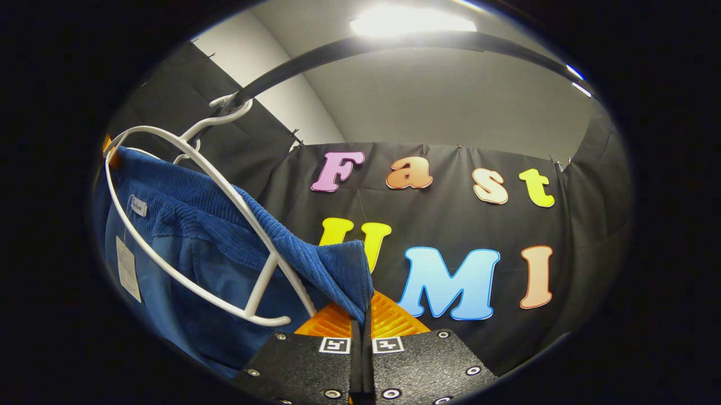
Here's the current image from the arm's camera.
Between pixel (498, 292) and pixel (232, 251), the more distant from the lens is pixel (498, 292).
The distance from pixel (232, 251) to pixel (498, 292) is 71.8 cm.
The distance from the camera to pixel (427, 184) is 79.8 cm.
Looking through the camera, pixel (318, 236) is about 80.6 cm away.
From the viewpoint of this photo, pixel (502, 188) is 65.2 cm away.
Pixel (307, 205) appears at a camera distance of 92.4 cm.
